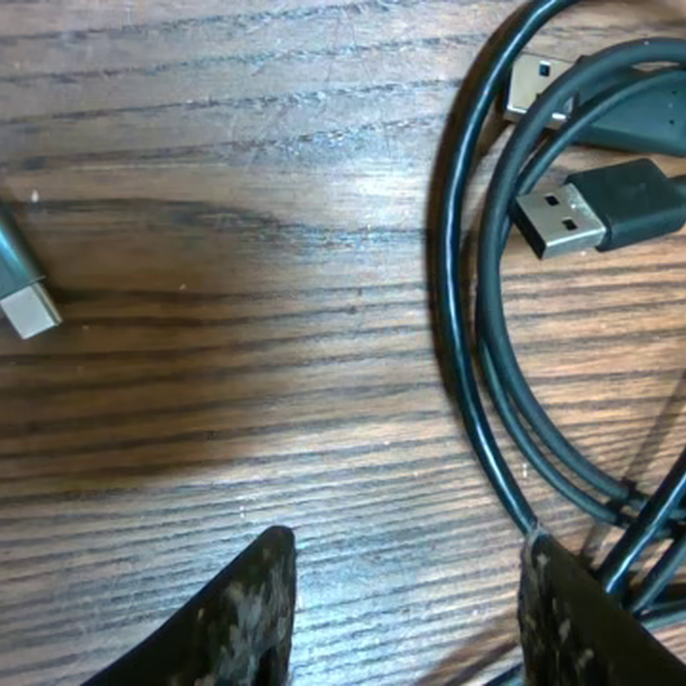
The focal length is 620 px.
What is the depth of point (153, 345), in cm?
10.7
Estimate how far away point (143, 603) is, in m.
0.114
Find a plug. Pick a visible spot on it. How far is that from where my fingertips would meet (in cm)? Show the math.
Where the fingertips would meet: at (411, 563), depth ≈ 9.5 cm
Plug: at (616, 206), depth ≈ 11.8 cm
Ahead = object depth - fingertip depth = 11.8 - 9.5 = 2.3 cm
Right of the fingertips ≈ 3.9 cm
Down from the fingertips ≈ -6.0 cm
Total distance = sqrt(ahead^2 + right^2 + down^2) = sqrt(2.3^2 + 3.9^2 + (-6.0)^2) = 7.5 cm
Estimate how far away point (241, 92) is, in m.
0.105
